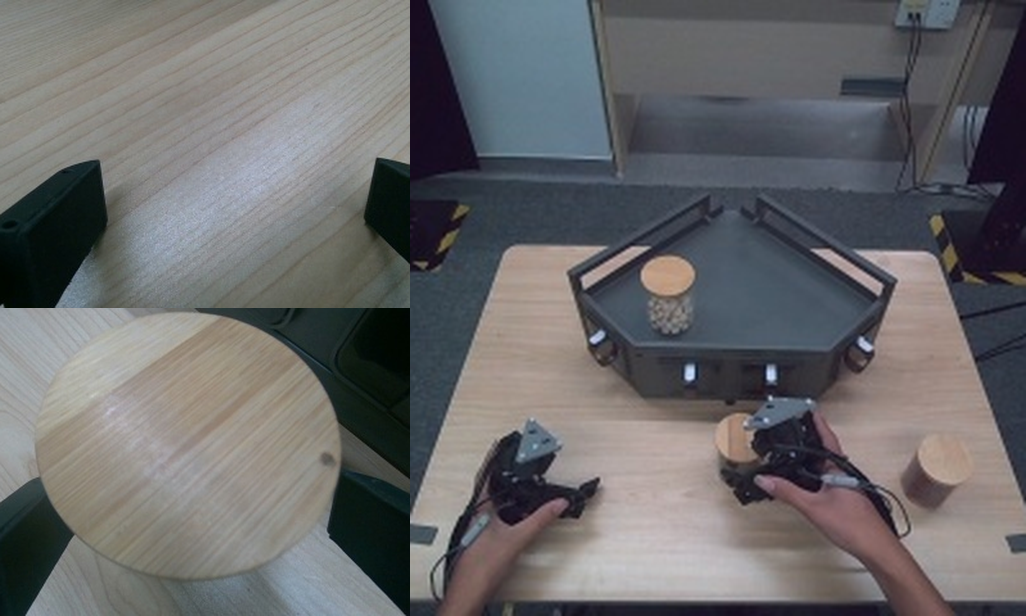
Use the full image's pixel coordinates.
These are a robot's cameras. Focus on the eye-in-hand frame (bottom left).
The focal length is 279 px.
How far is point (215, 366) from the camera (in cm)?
6.9
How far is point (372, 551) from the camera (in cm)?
7.2
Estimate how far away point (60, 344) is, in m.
0.181
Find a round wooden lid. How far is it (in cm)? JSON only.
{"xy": [187, 443], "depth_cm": 6.0}
